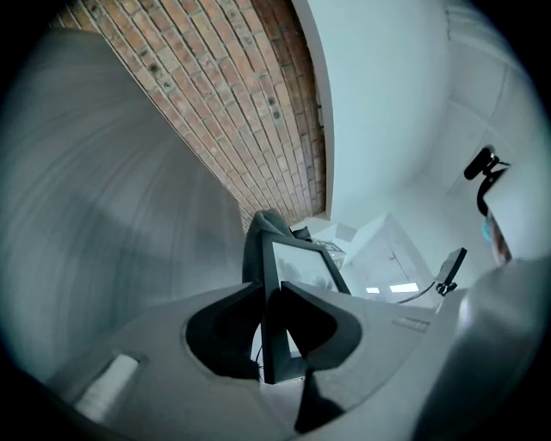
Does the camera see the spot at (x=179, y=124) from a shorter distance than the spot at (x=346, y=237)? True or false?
true
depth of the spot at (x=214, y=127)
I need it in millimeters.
approximately 498 mm
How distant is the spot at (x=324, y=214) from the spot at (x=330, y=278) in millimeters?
approximately 1337 mm
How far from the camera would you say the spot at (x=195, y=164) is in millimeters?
approximately 531 mm
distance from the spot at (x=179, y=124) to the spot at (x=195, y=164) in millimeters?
approximately 200 mm
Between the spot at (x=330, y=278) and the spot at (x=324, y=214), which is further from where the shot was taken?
the spot at (x=324, y=214)
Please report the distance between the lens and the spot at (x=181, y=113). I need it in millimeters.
approximately 390 mm
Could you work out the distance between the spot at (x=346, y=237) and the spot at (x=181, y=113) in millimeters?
approximately 1790 mm
